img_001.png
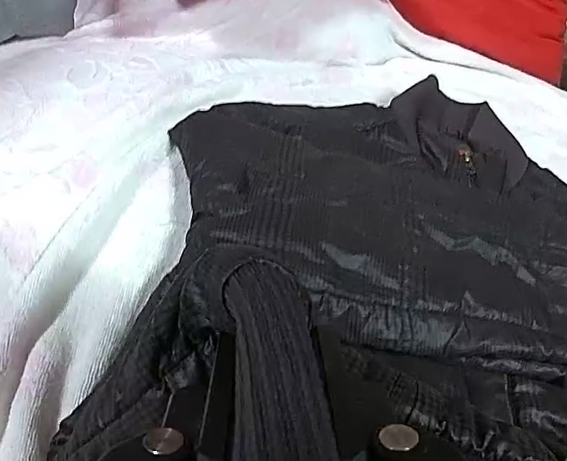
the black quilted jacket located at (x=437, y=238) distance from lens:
34.5 centimeters.
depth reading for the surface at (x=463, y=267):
32.9 centimeters.
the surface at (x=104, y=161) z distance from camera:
37.7 centimeters.
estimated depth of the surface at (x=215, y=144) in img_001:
37.2 centimeters.
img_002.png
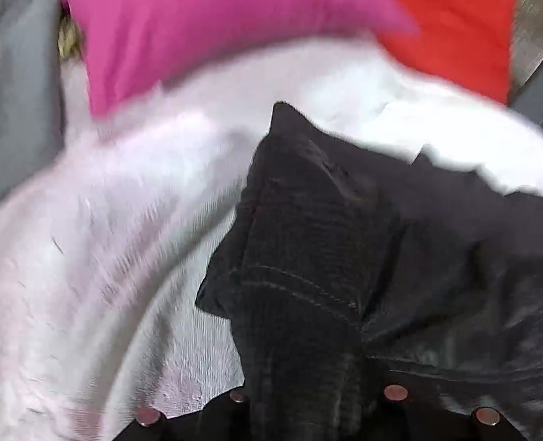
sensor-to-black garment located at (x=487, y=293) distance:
20.8 centimeters.
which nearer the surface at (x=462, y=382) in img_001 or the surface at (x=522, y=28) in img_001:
The surface at (x=462, y=382) in img_001.
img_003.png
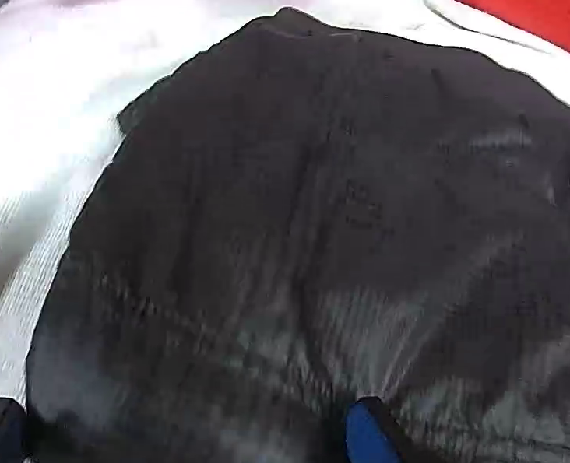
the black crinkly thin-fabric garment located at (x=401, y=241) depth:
16.3 centimeters.
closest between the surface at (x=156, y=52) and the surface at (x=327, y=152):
The surface at (x=327, y=152).
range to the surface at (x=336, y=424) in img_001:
7.9 centimeters.
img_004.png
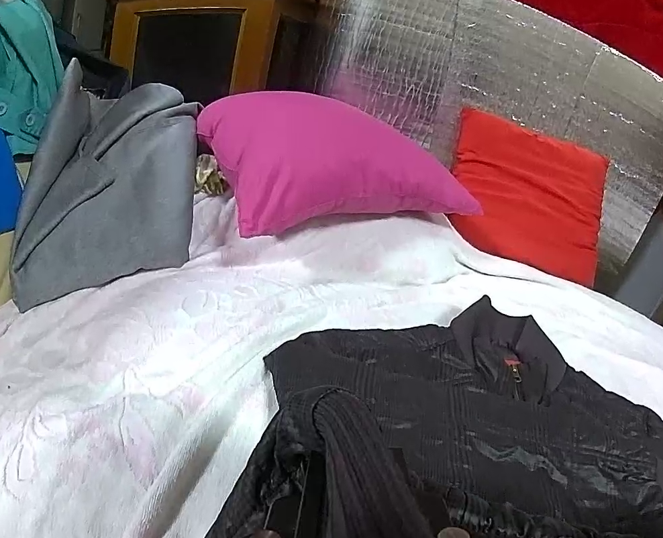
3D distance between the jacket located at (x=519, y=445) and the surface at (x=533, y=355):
19.0 centimeters.
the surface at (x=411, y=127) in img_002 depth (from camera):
37.3 centimeters.
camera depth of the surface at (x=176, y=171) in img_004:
58.6 centimeters.
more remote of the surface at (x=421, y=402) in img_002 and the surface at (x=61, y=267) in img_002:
The surface at (x=61, y=267) in img_002.
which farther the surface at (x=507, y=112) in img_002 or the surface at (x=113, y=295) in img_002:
The surface at (x=507, y=112) in img_002.
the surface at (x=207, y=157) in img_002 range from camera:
30.5 centimeters.
